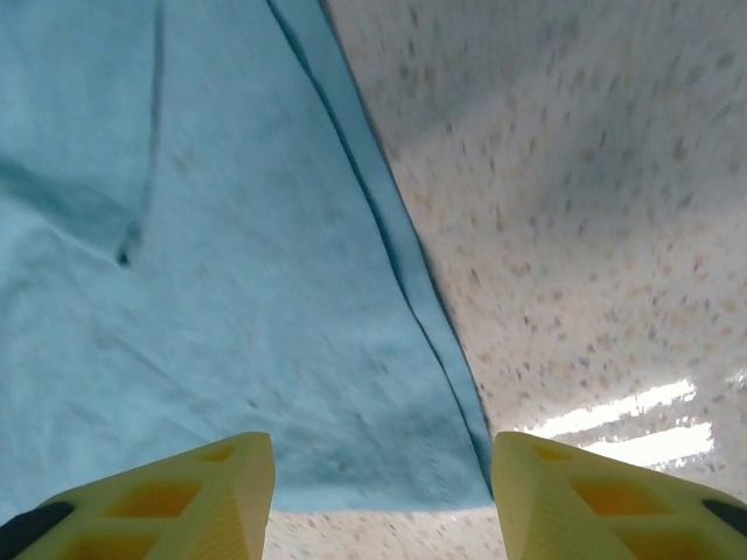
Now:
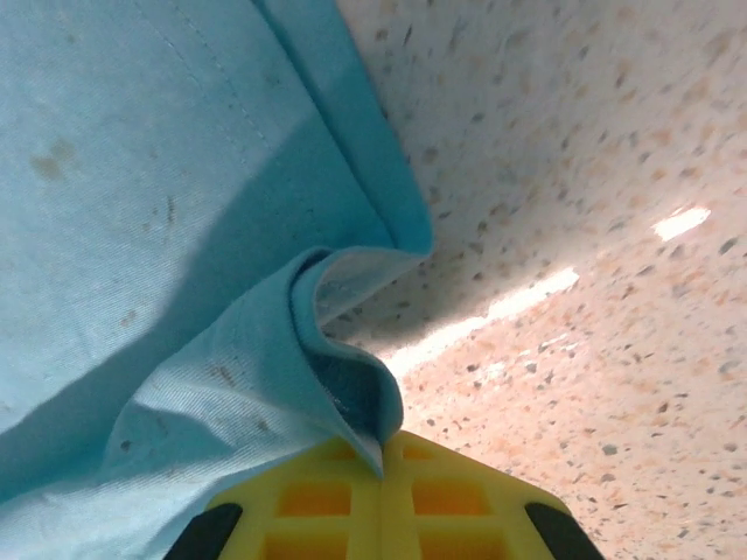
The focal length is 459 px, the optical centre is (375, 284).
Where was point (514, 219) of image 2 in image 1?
[614, 347]
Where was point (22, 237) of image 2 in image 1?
[269, 310]
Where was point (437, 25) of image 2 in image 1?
[570, 220]
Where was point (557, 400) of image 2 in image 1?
hidden
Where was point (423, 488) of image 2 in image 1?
on the gripper
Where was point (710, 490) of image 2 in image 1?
out of view
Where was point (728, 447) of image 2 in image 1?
out of view
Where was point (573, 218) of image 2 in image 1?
[659, 352]
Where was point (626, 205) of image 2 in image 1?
[700, 349]
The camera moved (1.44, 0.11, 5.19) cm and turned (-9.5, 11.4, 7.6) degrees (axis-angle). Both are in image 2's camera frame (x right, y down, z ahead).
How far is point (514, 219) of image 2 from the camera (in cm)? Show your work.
Match in image 1: (614, 347)
Lens distortion: small
Without the rotation = (614, 347) rotated by (9.5, -11.4, -7.6) degrees = (508, 245)
Shift in y = 245 - 219 = 26 px
Pixels from centre = 245 - 284 = -39 px
Depth = (focal length * move down - pixels from centre * move ahead) / shift = (459 * 0.11 - (-39) * 5.19) / 26 = (50.49 - (-202.41)) / 26 = 252.9 / 26 = 9.7 cm
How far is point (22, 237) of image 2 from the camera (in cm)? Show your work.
Match in image 1: (269, 310)
Lens distortion: small
Without the rotation = (269, 310) rotated by (9.5, -11.4, -7.6) degrees = (166, 254)
Shift in x = 166 - 22 = 144 px
Pixels from centre = 166 - 375 = -209 px
Depth = (focal length * move right - pixels from centre * move ahead) / shift = (459 * 1.44 - (-209) * 5.19) / 144 = (660.96 - (-1084.71)) / 144 = 1745.67 / 144 = 12.1 cm
